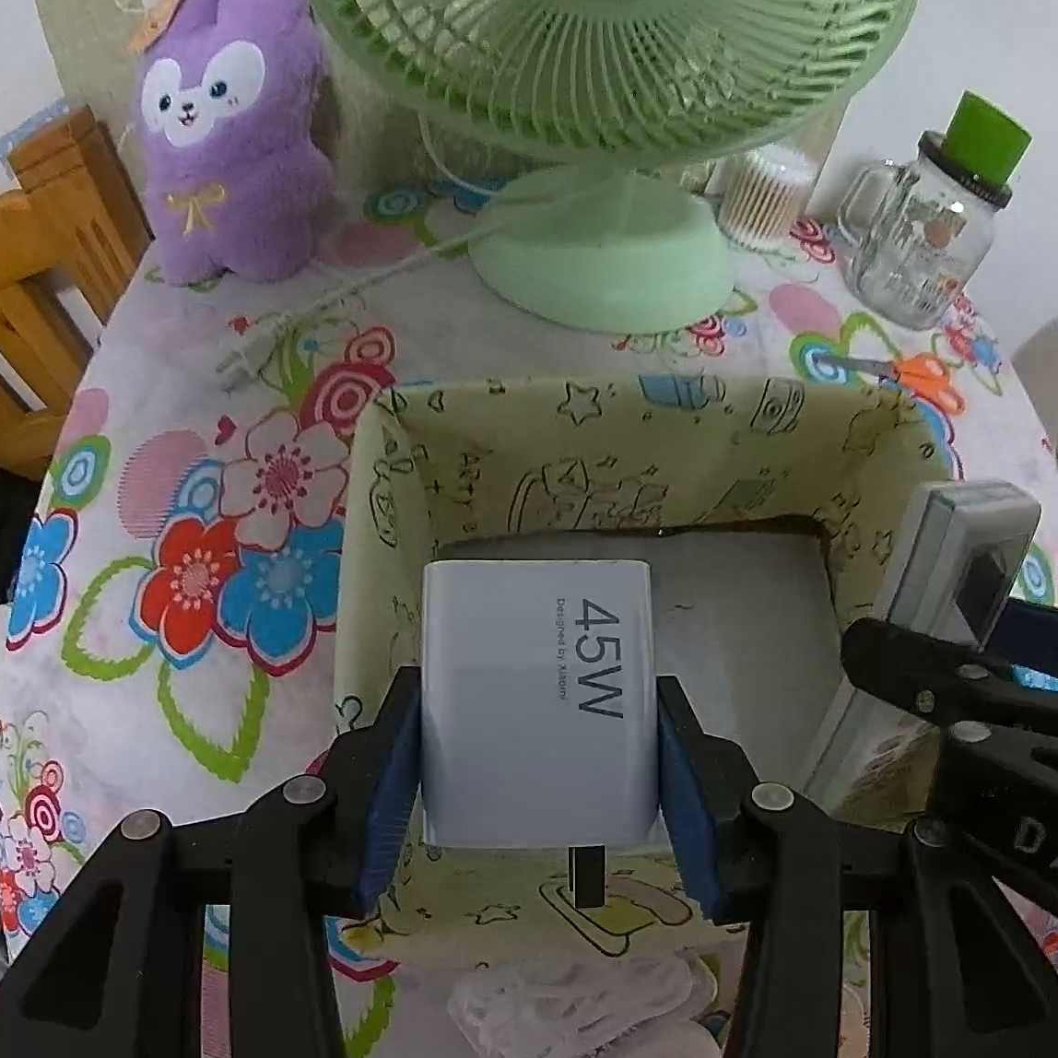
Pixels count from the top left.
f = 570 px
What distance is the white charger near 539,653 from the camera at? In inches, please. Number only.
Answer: 4.1
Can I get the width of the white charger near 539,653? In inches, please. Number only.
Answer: 1.7
